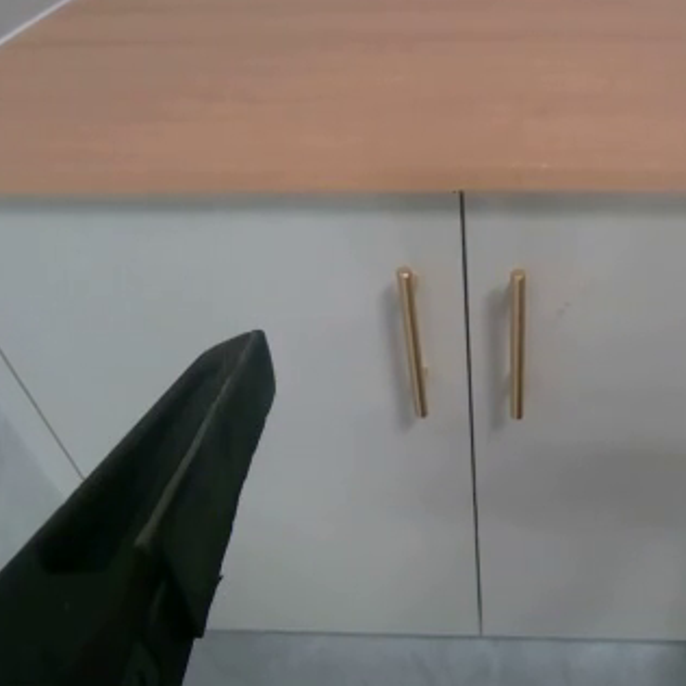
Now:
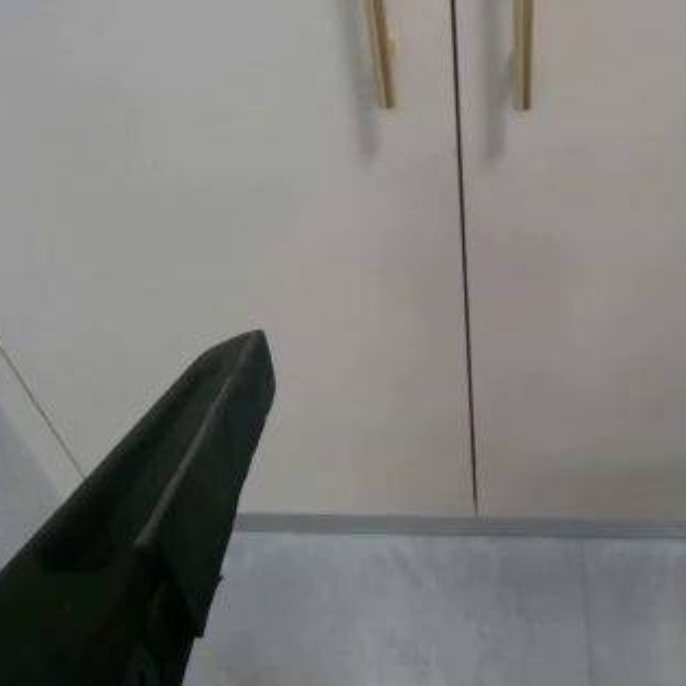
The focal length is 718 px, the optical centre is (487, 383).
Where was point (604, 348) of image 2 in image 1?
[580, 534]
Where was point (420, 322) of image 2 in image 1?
[439, 517]
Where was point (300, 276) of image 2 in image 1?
[349, 489]
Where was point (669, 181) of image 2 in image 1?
[625, 443]
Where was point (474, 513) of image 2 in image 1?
[478, 630]
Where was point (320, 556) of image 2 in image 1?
[349, 654]
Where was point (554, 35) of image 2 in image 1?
[540, 368]
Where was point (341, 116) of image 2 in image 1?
[387, 404]
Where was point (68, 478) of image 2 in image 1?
hidden
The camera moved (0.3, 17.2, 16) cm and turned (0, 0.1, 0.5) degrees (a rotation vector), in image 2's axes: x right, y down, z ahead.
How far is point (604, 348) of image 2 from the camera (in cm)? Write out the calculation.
In image 1: (580, 534)
Lens distortion: small
Corrected for the turn = (580, 534) rotated by (0, -0.1, -0.5) degrees = (580, 533)
Disparity in y = 533 - 348 = 185 px
Pixels from centre = 533 - 383 = 150 px
Depth = (focal length * move down - pixels from centre * move ahead) / disparity = (718 * 17.2 - 150 * 16) / 185 = (12349.6 - 2400) / 185 = 9949.6 / 185 = 53.8 cm
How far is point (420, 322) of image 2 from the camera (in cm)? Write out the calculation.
In image 1: (439, 517)
Lens distortion: small
Corrected for the turn = (439, 517) rotated by (0, -0.1, -0.5) degrees = (439, 517)
Disparity in y = 517 - 322 = 195 px
Pixels from centre = 517 - 383 = 134 px
Depth = (focal length * move down - pixels from centre * move ahead) / disparity = (718 * 17.2 - 134 * 16) / 195 = (12349.6 - 2144) / 195 = 10205.6 / 195 = 52.3 cm
